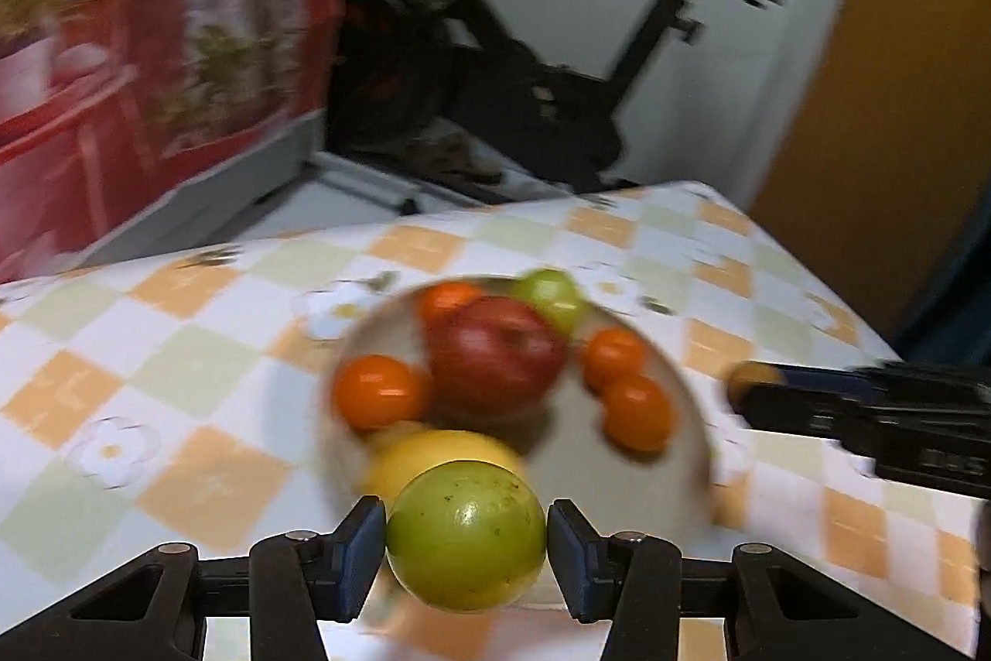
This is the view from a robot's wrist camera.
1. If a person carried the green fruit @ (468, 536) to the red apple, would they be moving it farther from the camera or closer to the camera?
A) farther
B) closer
A)
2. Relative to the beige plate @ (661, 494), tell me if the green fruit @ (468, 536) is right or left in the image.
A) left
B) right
A)
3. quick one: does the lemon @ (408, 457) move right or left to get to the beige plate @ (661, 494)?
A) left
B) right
B)
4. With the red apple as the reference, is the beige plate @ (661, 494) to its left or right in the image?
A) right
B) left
A)
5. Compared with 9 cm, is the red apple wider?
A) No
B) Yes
A)
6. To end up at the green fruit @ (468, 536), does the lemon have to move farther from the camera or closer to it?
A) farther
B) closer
B)
